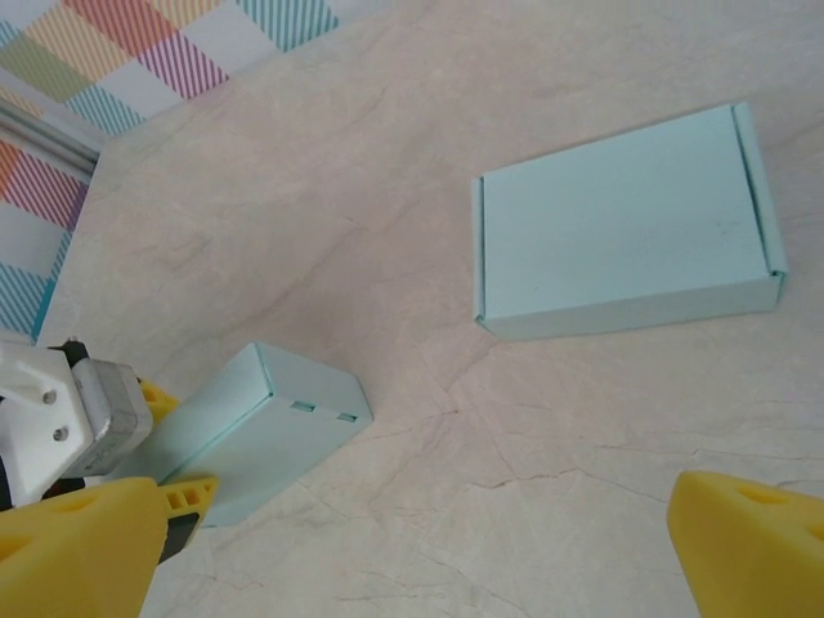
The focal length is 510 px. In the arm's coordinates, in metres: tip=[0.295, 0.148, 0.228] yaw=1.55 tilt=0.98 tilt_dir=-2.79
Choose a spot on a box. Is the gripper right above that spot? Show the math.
Box: at (639, 228)
Going straight down, the gripper lands at: (612, 525)
Offset right in the picture ≈ 0.046 m
Offset up in the picture ≈ 0.143 m
Picture right, in the arm's axes = (cos(yaw), sin(yaw)) = (cos(1.55), sin(1.55)) = (0.021, 1.000)
Picture up, in the arm's axes = (-sin(yaw), cos(yaw)) = (-1.000, 0.021)
Move = offset right × picture right + offset up × picture up = 0.046 × (0.021, 1.000) + 0.143 × (-1.000, 0.021) = (-0.142, 0.049) m
Target = tip + move = (0.295, 0.148) + (-0.142, 0.049) = (0.153, 0.197) m
Distance to move = √((-0.142)² + 0.049²) = 0.150 m
Lined up (within 0.02 m)? 0.150 ≥ 0.02, so no
